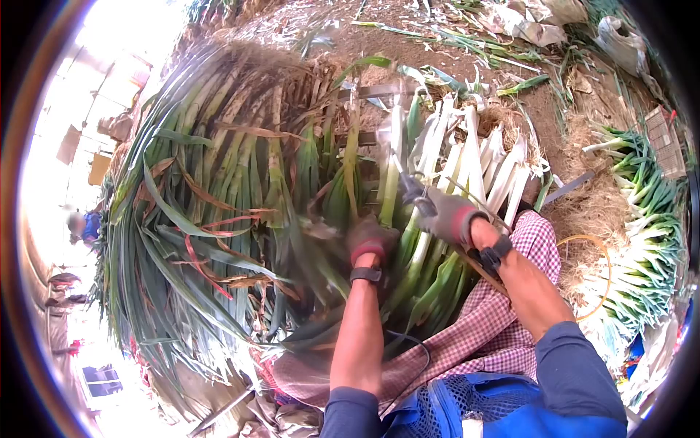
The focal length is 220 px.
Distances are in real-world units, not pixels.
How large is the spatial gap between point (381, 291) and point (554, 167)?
0.921 m

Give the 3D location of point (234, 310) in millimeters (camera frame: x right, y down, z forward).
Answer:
(-287, 193, 402)

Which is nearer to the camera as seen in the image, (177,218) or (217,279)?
(177,218)

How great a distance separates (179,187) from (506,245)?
584 mm

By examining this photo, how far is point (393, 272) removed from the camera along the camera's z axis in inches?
18.04

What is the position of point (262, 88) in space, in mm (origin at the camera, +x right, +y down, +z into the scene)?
(-264, -344, 454)

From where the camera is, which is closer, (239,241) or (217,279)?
(217,279)

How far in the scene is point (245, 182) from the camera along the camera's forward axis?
423mm

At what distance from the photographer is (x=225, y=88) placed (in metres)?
0.386

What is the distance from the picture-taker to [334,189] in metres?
0.552

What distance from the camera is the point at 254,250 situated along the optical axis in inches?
17.85

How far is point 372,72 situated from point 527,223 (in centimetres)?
99.2

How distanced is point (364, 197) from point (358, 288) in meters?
0.275

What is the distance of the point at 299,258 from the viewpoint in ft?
1.642

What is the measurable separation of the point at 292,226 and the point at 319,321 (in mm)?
217

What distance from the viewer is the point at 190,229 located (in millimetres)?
297

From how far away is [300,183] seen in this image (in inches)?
21.25

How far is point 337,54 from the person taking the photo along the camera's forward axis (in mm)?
1018

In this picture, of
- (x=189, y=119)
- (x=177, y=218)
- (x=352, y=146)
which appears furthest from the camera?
(x=352, y=146)

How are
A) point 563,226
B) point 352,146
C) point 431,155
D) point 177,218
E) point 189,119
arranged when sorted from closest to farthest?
point 177,218
point 189,119
point 431,155
point 352,146
point 563,226

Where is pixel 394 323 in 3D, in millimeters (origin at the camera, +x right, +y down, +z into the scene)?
(66, 228, 466)

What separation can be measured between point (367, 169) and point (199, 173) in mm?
645

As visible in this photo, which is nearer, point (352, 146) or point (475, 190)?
point (475, 190)
